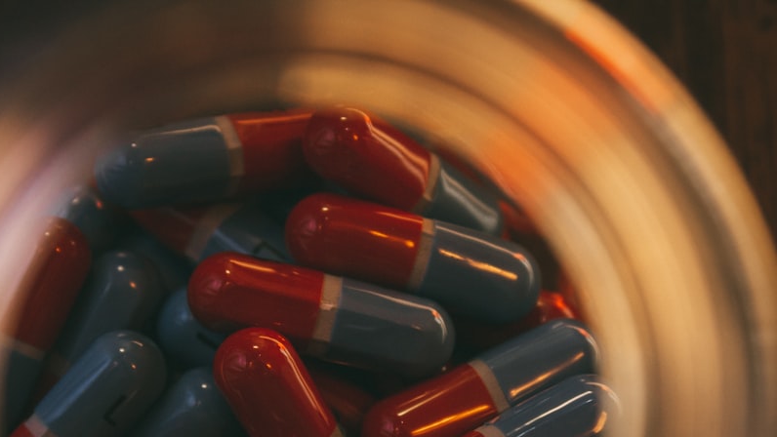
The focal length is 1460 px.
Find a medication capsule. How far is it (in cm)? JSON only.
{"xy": [322, 313], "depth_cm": 11.6}
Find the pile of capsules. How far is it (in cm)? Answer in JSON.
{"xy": [298, 419], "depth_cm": 11.3}
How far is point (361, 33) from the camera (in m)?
0.11
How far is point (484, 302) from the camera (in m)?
0.12
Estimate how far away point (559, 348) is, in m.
0.12
